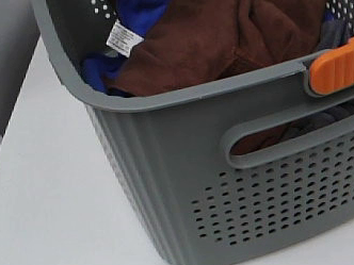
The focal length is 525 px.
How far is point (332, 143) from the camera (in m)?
0.345
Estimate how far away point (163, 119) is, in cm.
27.9
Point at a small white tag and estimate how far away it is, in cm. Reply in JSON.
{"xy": [122, 37], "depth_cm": 55.5}
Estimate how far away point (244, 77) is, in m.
0.271
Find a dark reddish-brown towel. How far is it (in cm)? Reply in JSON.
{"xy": [221, 27], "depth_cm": 48.2}
